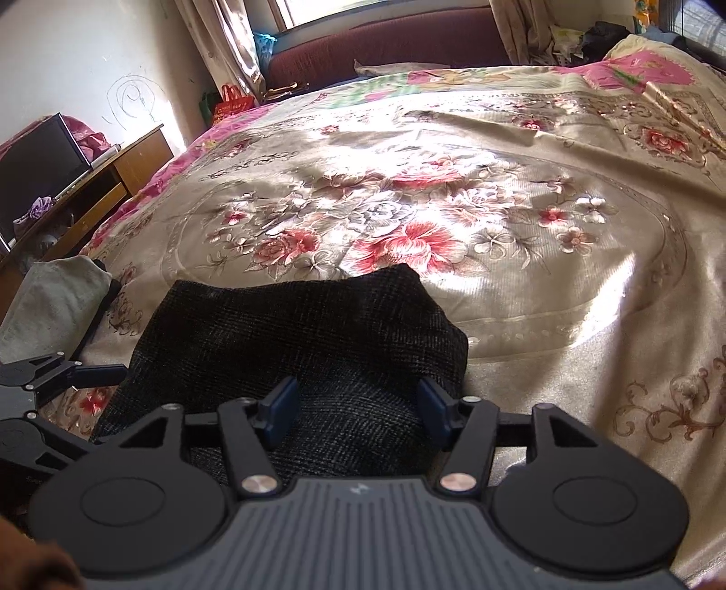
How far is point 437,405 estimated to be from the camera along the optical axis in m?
0.101

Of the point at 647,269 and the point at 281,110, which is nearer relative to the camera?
the point at 647,269

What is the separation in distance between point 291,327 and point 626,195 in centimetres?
39.0

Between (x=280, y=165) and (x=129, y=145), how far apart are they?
1193 mm

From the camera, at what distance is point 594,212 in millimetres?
276

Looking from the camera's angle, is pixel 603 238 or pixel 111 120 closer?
pixel 603 238

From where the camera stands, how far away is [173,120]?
1.837m

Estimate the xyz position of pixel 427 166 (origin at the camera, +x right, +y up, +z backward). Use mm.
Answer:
(94, 190, -423)

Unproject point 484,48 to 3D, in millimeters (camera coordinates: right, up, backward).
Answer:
(735, 1510, -1439)

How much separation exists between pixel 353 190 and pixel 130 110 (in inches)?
82.72

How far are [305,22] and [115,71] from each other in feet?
4.281

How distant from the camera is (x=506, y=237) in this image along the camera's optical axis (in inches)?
11.25

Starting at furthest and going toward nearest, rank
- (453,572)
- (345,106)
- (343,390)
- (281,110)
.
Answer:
(281,110) → (345,106) → (343,390) → (453,572)

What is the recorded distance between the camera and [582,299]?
0.710 feet

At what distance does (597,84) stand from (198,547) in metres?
0.952

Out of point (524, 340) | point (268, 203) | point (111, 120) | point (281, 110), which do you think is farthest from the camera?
point (111, 120)

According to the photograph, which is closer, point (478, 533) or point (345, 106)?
point (478, 533)

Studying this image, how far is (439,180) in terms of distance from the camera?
0.389m

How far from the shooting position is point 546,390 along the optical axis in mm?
177

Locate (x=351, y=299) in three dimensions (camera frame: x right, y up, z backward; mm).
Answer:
(-4, 4, -173)

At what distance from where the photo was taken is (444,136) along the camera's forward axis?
0.489 m

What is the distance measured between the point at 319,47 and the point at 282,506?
7.844 feet

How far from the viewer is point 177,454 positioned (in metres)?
0.062
